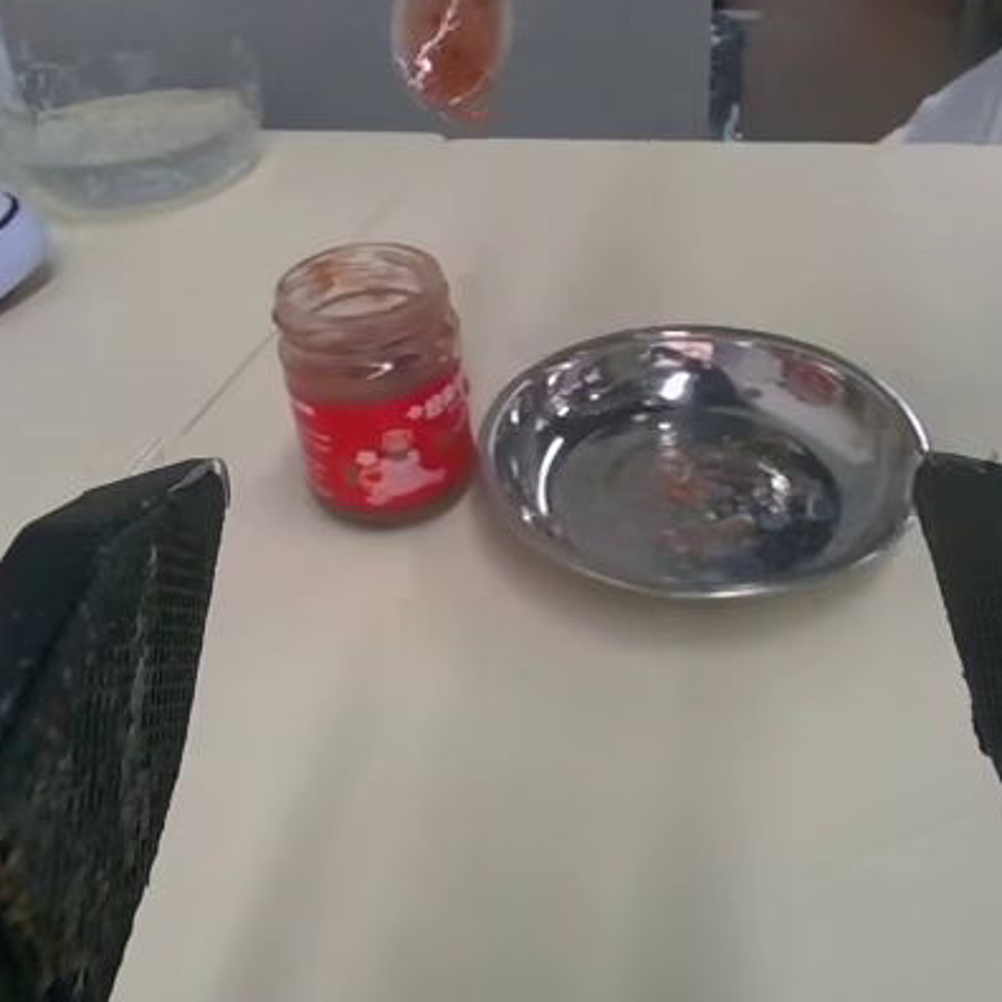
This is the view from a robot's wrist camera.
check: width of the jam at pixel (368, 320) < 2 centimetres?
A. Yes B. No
B.
